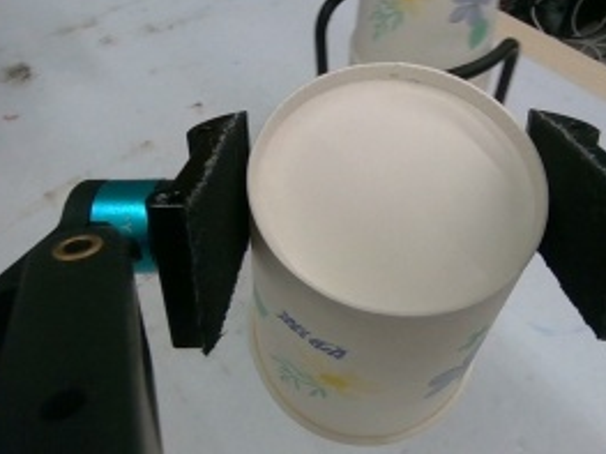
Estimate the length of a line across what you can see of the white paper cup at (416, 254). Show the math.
True span ≈ 5.1 cm
Edge pixels: (252, 254), (533, 254)
Apparent span = 533 - 252 = 281 px
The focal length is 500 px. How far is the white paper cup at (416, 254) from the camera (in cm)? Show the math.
Depth = focal length * true span / apparent span = 500 * 5.1 / 281 = 9.1 cm
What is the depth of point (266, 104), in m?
0.381
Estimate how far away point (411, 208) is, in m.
0.090
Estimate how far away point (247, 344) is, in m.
0.259
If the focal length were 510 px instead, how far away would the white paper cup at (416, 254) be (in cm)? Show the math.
Depth = focal length * true span / apparent span = 510 * 5.1 / 281 = 9.3 cm
